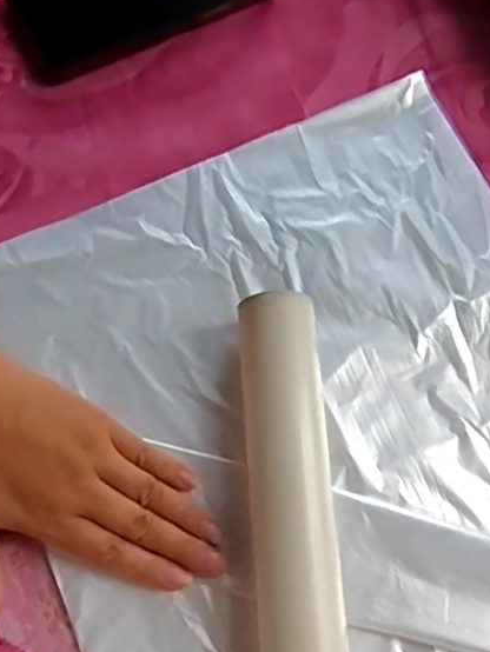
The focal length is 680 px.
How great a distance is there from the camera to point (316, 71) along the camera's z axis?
43.8cm

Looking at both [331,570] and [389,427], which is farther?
[389,427]

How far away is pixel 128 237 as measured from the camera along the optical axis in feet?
1.274

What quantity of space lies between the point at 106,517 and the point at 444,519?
16.7 cm

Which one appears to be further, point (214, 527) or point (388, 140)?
point (388, 140)

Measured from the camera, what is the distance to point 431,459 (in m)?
0.351

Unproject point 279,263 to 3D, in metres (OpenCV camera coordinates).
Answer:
(0.019, -0.035, 0.389)

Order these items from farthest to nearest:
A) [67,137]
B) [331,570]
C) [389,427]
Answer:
[67,137] > [389,427] > [331,570]

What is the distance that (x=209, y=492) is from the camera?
1.108ft

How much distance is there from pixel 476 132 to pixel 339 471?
0.744 ft

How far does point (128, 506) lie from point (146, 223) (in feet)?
0.533

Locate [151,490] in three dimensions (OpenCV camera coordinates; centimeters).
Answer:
(-4.6, 8.1, 32.6)

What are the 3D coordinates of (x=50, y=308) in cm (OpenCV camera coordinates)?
(-10.9, -0.9, 37.3)

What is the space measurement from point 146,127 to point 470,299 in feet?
0.710

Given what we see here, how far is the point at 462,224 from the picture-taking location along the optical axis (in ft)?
1.315

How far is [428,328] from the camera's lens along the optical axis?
375 millimetres

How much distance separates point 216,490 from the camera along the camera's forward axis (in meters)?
0.339

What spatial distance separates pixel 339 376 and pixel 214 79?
0.677ft

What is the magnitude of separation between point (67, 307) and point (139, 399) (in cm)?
6.7

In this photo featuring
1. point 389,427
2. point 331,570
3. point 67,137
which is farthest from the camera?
point 67,137

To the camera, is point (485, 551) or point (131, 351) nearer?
point (485, 551)

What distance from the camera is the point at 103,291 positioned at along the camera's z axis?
0.378 m

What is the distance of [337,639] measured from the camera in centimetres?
29.3
